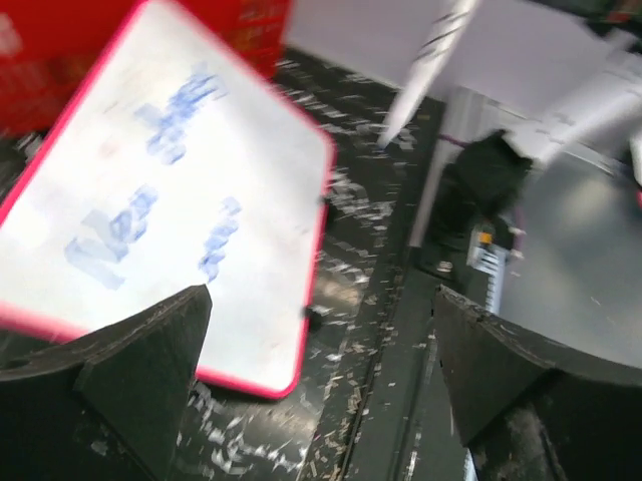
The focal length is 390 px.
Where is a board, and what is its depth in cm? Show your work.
Pixel: (179, 175)
Edge pixels: (38, 151), (323, 227)
Size in pixels = √((323 − 38)² + (227 − 151)²) = 295 px
Real size ≈ 29.4 cm
Depth = focal length × real size / size in pixels = 390 × 29.4 / 295 = 38.9 cm
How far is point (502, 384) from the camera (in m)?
0.091
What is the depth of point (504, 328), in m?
0.102
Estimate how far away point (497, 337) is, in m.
0.095
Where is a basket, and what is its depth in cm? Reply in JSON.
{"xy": [52, 40], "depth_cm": 40.6}
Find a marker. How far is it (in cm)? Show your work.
Pixel: (446, 30)
Edge pixels: (413, 64), (436, 77)
Size in pixels = √((436 − 413)² + (77 − 64)²) = 26 px
Real size ≈ 1.1 cm
Depth = focal length × real size / size in pixels = 390 × 1.1 / 26 = 16.5 cm
